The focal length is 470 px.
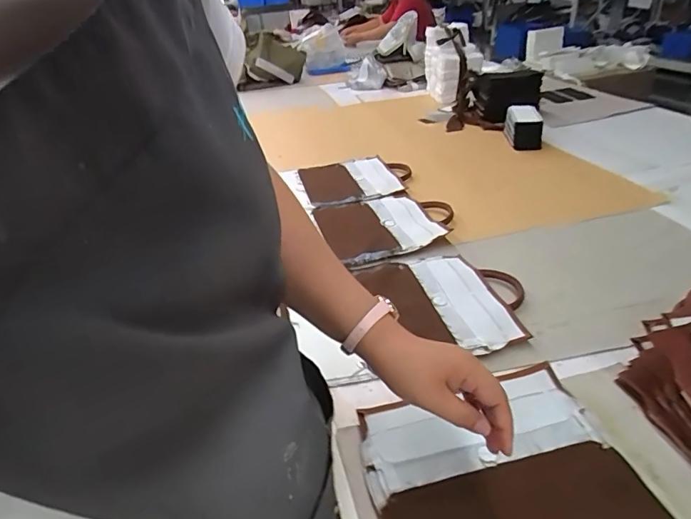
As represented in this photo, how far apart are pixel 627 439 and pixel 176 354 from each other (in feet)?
1.62

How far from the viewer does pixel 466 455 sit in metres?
0.47

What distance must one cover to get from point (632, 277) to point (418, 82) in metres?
1.24

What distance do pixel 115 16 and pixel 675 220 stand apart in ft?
3.30

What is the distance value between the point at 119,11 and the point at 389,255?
27.39 inches

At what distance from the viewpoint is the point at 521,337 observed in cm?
61.2

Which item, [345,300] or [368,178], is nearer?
[345,300]

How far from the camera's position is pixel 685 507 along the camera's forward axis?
423 mm

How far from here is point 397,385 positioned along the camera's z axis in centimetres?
40.0

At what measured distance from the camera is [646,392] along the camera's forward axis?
0.51 meters

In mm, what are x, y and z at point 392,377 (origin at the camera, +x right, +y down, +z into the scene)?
(41, 102, 403)

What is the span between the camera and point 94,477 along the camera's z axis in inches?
5.34

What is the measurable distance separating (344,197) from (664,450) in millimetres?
766

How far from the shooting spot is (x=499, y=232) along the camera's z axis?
1.43 metres

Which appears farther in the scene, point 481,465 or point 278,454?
point 481,465

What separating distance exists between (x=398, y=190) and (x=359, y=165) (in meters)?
0.17

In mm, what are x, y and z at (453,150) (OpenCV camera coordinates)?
(380, -382, 1644)

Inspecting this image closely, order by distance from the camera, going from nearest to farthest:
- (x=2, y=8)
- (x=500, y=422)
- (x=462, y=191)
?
(x=2, y=8)
(x=500, y=422)
(x=462, y=191)

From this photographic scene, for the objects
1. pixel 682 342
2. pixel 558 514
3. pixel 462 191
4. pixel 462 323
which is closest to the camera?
pixel 558 514

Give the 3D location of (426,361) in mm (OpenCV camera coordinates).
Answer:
(67, 85, 389)

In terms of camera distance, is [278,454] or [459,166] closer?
[278,454]

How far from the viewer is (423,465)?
1.500 ft

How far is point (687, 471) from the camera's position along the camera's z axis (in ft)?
1.48
